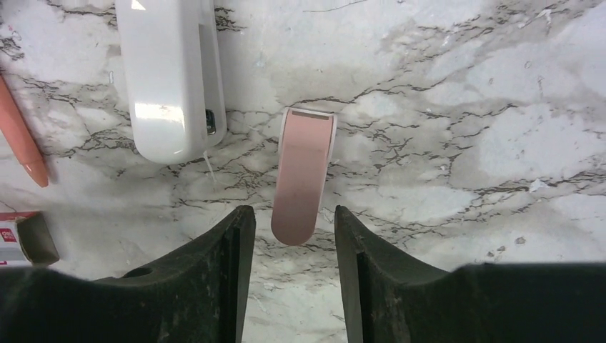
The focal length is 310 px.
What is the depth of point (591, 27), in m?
0.151
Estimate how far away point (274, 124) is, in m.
0.175
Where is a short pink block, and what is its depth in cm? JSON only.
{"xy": [301, 176], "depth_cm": 14.7}
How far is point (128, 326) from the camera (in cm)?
5.0
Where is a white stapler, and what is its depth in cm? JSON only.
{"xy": [171, 78], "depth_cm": 12.5}
